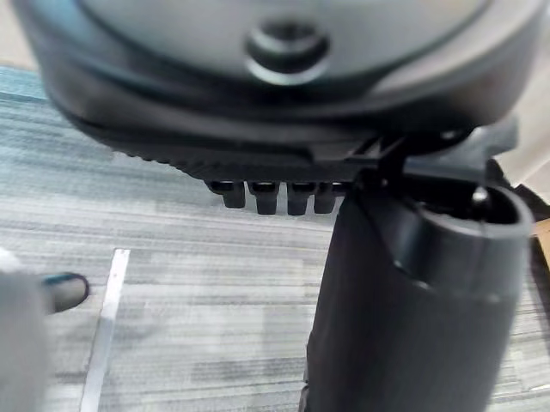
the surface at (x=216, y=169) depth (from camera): 64 millimeters
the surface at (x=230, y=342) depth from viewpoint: 534 millimeters
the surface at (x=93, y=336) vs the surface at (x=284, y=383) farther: the surface at (x=284, y=383)
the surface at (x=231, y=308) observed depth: 552 millimeters
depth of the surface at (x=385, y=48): 40 millimeters
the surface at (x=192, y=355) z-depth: 508 millimeters
